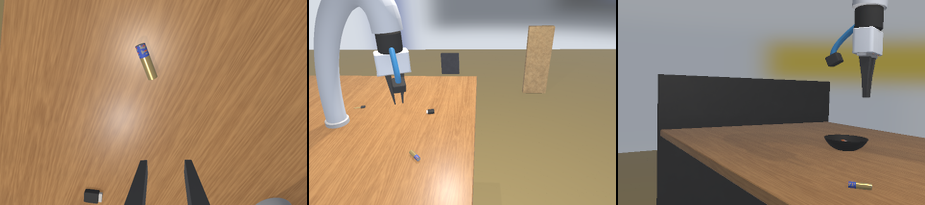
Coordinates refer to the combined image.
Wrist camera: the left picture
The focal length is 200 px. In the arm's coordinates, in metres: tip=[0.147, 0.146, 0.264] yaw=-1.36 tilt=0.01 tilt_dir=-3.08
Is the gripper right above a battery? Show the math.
Battery: at (146, 61)
Spot straight below the gripper: (164, 59)
Gap right in the picture ≈ -0.023 m
Gap up in the picture ≈ 0.001 m
Picture right, in the arm's axes = (cos(yaw), sin(yaw)) = (cos(-1.36), sin(-1.36)) = (0.209, -0.978)
Picture up, in the arm's axes = (-sin(yaw), cos(yaw)) = (0.978, 0.209)
Move = gap right × picture right + gap up × picture up = -0.023 × (0.209, -0.978) + 0.001 × (0.978, 0.209) = (-0.004, 0.023) m
New position = tip + move = (0.147, 0.146) + (-0.004, 0.023) = (0.143, 0.169) m
Length of the move = √((-0.004)² + 0.023²) = 0.023 m
Lined up (within 0.02 m)? 0.023 ≥ 0.02, so no
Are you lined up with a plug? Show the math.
Plug: at (92, 196)
Spot straight below the gripper: (164, 59)
Gap right in the picture ≈ -0.140 m
Gap up in the picture ≈ -0.267 m
Picture right, in the arm's axes = (cos(yaw), sin(yaw)) = (cos(-1.36), sin(-1.36)) = (0.209, -0.978)
Picture up, in the arm's axes = (-sin(yaw), cos(yaw)) = (0.978, 0.209)
Move = gap right × picture right + gap up × picture up = -0.140 × (0.209, -0.978) + (-0.267) × (0.978, 0.209) = (-0.290, 0.081) m
New position = tip + move = (0.147, 0.146) + (-0.290, 0.081) = (-0.143, 0.227) m
Length of the move = √((-0.290)² + 0.081²) = 0.301 m
Lined up (within 0.02 m)? 0.301 ≥ 0.02, so no
